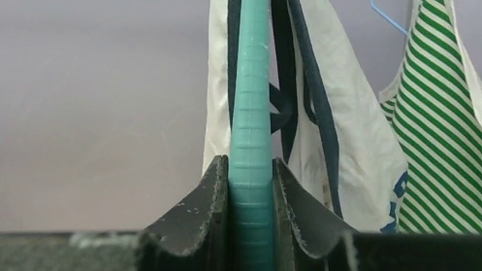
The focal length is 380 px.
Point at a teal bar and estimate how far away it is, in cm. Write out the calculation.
Position in the image: (250, 209)
Opposite edges: (232, 136), (270, 137)
Size in pixels = sqrt((270 - 232)**2 + (137 - 136)**2) = 38 px
True size ~ 1.2 cm
Distance = focal length * true size / size in pixels = 380 * 1.2 / 38 = 12.0 cm
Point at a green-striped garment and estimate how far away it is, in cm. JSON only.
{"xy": [472, 183], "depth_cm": 31.1}
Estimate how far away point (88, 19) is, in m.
0.42
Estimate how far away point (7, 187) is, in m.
0.47
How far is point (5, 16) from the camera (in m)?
0.39
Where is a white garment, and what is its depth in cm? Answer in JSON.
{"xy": [371, 160], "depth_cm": 22.6}
